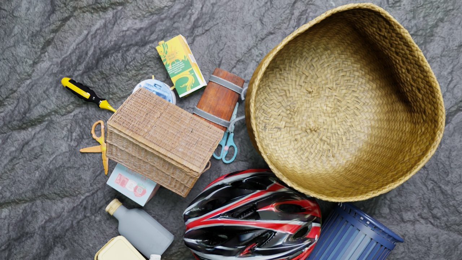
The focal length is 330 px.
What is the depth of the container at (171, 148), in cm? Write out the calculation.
Edge pixels: (110, 117), (208, 169)
Actual size parallel to the image plane ≈ 21.3 cm
Size in the image = √((208 - 110)² + (169 - 117)²) = 111 px
Distance from the camera = focal length × actual size / size in the image = 330 × 21.3 / 111 = 63.3 cm
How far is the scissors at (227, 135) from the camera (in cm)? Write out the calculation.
Edge pixels: (238, 102), (213, 156)
Actual size parallel to the image plane ≈ 13.0 cm
Size in the image = √((238 - 213)² + (156 - 102)²) = 60 px
Distance from the camera = focal length × actual size / size in the image = 330 × 13.0 / 60 = 71.5 cm
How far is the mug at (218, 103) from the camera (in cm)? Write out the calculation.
Edge pixels: (231, 73), (209, 122)
Actual size parallel to the image plane ≈ 11.2 cm
Size in the image = √((231 - 209)² + (122 - 73)²) = 54 px
Distance from the camera = focal length × actual size / size in the image = 330 × 11.2 / 54 = 68.4 cm
